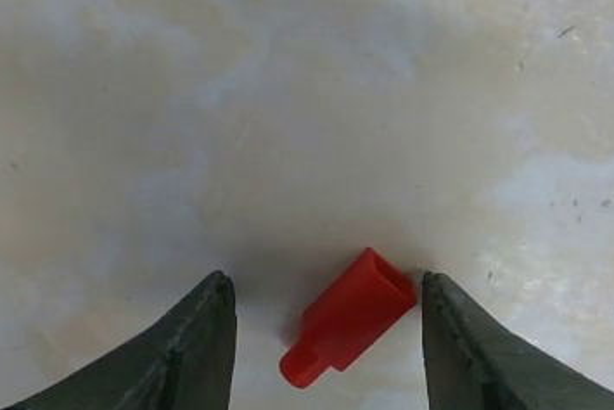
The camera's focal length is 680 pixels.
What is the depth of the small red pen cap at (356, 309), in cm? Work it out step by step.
Physical size ≈ 3.4 cm
Opposite edges: (287, 379), (396, 270)
Apparent size = √((396 − 287)² + (379 − 270)²) = 154 px
Distance = focal length × physical size / apparent size = 680 × 3.4 / 154 = 15.0 cm
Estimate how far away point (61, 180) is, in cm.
14.4
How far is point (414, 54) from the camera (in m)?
0.13
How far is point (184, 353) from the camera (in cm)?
9.9
